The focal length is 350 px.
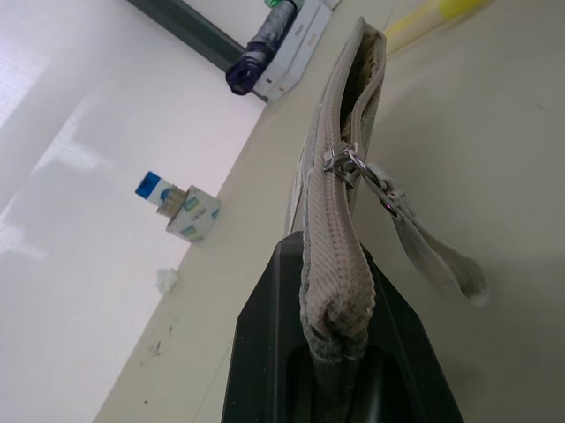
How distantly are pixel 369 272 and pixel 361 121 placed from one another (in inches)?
2.46

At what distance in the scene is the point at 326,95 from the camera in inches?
4.44

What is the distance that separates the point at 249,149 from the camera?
0.641m

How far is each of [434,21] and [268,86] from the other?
372mm

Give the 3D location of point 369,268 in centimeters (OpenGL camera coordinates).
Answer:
(1.7, -1.1, -6.9)

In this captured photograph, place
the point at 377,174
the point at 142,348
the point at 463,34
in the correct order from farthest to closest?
the point at 142,348, the point at 463,34, the point at 377,174

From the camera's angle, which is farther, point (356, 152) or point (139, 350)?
point (139, 350)

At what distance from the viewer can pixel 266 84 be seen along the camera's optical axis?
601mm

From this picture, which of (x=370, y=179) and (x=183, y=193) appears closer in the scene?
(x=370, y=179)

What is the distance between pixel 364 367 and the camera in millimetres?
60

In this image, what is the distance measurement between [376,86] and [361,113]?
19mm

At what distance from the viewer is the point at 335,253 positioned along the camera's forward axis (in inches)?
2.52

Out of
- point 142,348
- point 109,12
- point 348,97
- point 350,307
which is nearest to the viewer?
point 350,307

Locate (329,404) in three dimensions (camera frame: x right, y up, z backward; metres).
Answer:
(0.008, -0.034, -0.062)

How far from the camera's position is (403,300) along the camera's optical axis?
0.068 metres

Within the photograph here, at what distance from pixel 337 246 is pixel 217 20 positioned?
40.91 inches

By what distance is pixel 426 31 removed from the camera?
0.277m

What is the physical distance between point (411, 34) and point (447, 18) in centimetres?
3.5

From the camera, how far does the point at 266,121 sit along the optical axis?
25.23 inches

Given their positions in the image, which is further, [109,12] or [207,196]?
[109,12]

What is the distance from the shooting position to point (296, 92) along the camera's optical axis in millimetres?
559

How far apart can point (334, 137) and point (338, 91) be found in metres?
0.029

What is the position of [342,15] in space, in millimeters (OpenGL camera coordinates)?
(95, 313, -550)
